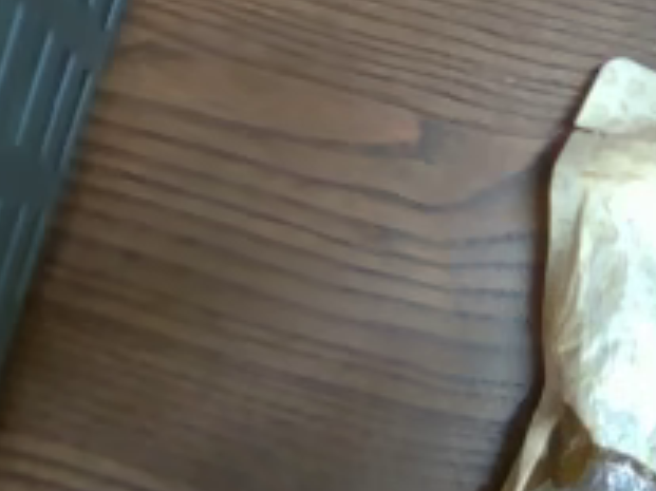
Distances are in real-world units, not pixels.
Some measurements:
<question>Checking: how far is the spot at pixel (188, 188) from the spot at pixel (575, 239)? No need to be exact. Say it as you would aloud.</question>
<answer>One hundred fourteen millimetres</answer>
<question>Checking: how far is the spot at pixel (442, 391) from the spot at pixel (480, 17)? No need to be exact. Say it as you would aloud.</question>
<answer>One hundred eleven millimetres</answer>
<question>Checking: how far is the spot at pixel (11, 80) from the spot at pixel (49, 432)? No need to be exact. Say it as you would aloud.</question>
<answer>One hundred nineteen millimetres</answer>
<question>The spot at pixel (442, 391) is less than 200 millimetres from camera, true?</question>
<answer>Nope</answer>
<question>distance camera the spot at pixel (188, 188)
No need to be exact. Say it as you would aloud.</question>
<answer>Three hundred eleven millimetres</answer>
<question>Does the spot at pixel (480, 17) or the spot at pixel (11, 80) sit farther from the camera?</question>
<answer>The spot at pixel (480, 17)</answer>
